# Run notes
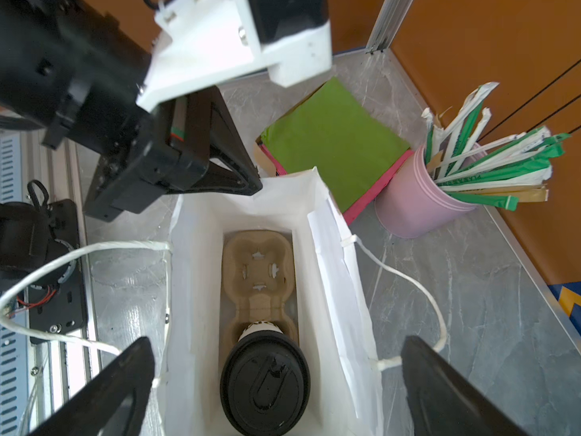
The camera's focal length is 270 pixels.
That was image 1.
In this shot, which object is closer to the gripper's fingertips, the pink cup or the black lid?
the black lid
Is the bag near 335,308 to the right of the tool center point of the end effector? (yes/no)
yes
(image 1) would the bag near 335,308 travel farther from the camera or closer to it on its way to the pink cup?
farther
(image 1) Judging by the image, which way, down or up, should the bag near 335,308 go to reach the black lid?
down
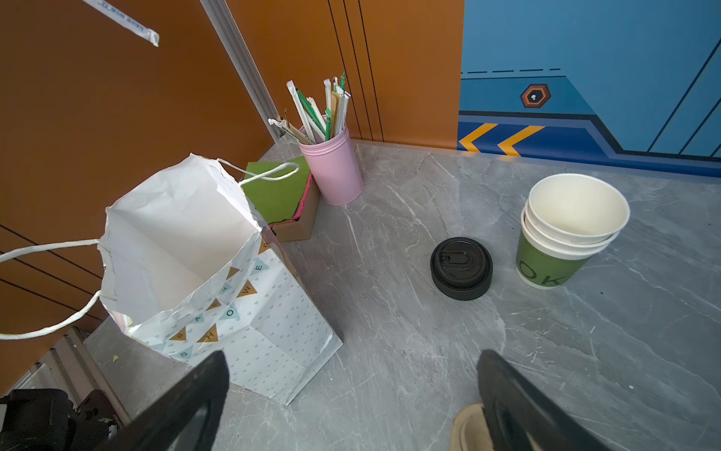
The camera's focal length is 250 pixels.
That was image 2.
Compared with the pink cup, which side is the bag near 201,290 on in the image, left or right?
left
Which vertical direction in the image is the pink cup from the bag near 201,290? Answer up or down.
up
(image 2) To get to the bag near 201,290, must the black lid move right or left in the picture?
left
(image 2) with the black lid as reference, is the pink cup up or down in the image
up
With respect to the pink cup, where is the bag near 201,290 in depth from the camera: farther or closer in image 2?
closer
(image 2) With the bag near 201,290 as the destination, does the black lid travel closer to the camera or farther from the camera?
closer
